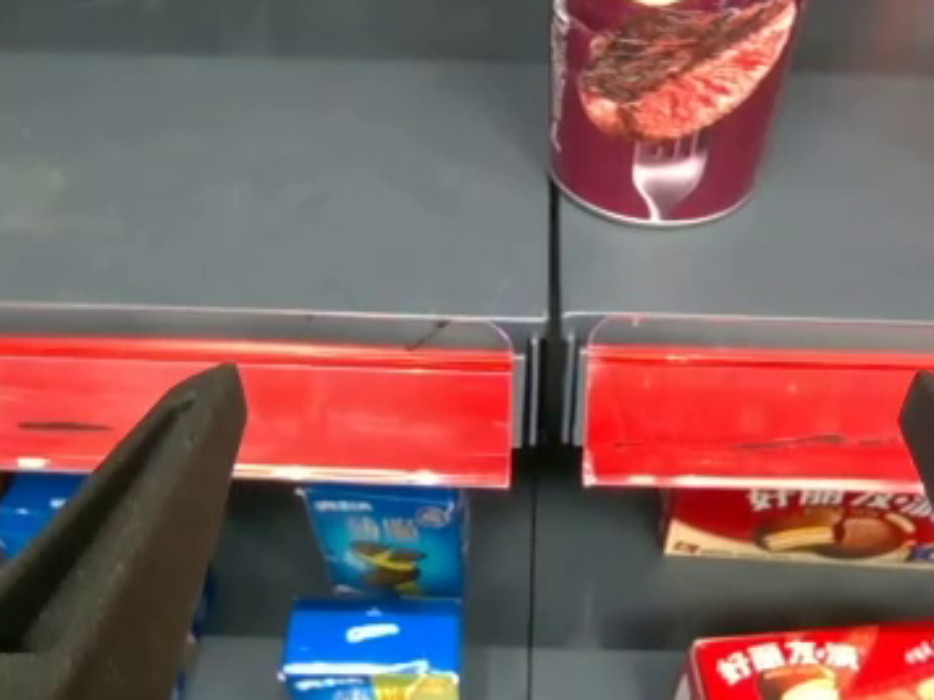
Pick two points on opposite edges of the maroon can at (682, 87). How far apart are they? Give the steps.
Real size ≈ 6.0 cm
Edge pixels: (554, 87), (780, 87)
Apparent size = 780 − 554 = 226 px
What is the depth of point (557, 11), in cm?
22.5
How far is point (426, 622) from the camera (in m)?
0.47
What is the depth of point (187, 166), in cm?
27.8
